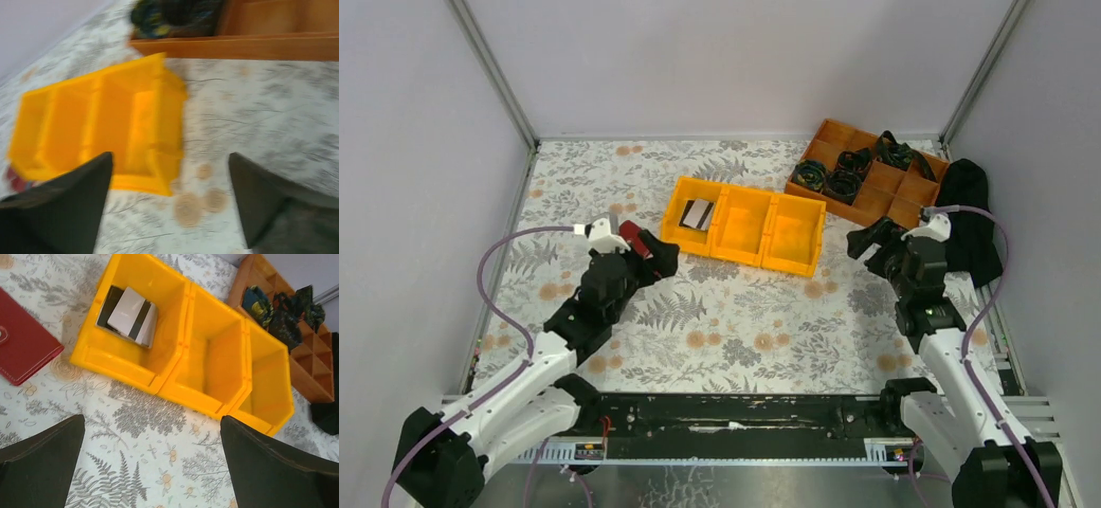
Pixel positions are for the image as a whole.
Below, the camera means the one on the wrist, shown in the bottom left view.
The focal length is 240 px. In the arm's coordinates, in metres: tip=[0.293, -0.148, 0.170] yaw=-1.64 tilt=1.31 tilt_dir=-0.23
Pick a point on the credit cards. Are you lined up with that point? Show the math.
Credit cards: pixel (131, 313)
Where the gripper would land if lowered vertically: (82, 450)
Offset right in the image ~ 0.041 m
Offset up in the image ~ 0.200 m
Image right, in the arm's axes = (cos(yaw), sin(yaw)) = (cos(-1.64), sin(-1.64)) = (-0.069, -0.998)
Image up, in the arm's axes = (-sin(yaw), cos(yaw)) = (0.998, -0.069)
Move = offset right * image right + offset up * image up = 0.041 * (-0.069, -0.998) + 0.200 * (0.998, -0.069) = (0.197, -0.055) m
Target = tip + move = (0.293, -0.148) + (0.197, -0.055) = (0.490, -0.203) m
Length of the move = sqrt(0.197**2 + (-0.055)**2) = 0.205 m
Lined up (within 0.02 m)? 0.205 >= 0.02, so no
